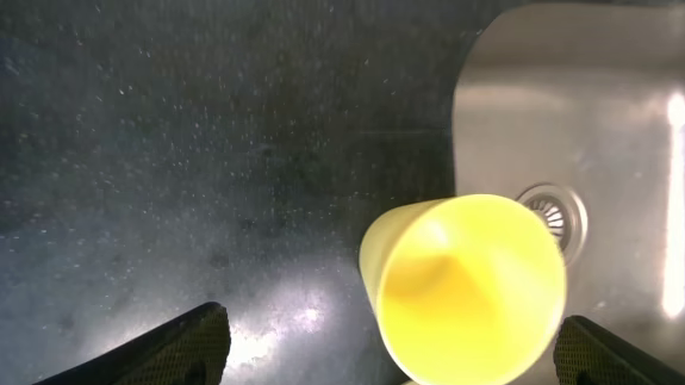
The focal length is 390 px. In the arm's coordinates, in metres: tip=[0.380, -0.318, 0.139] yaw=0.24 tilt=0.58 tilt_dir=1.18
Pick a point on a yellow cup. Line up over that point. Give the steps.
Yellow cup: pixel (472, 341)
Going straight down, the gripper lands at: (309, 281)
Gap right in the image ≈ 0.067 m
Gap up in the image ≈ -0.021 m
Image right, in the arm's axes = (cos(yaw), sin(yaw)) = (cos(0.24), sin(0.24)) = (0.971, 0.238)
Image up, in the arm's axes = (-sin(yaw), cos(yaw)) = (-0.238, 0.971)
Move = gap right × image right + gap up × image up = 0.067 × (0.971, 0.238) + (-0.021) × (-0.238, 0.971) = (0.070, -0.004) m
Target = tip + move = (0.380, -0.318) + (0.070, -0.004) = (0.450, -0.322) m
Length of the move = √(0.070² + (-0.004)²) = 0.070 m
Lined up already (within 0.02 m)? 0.070 ≥ 0.02, so no
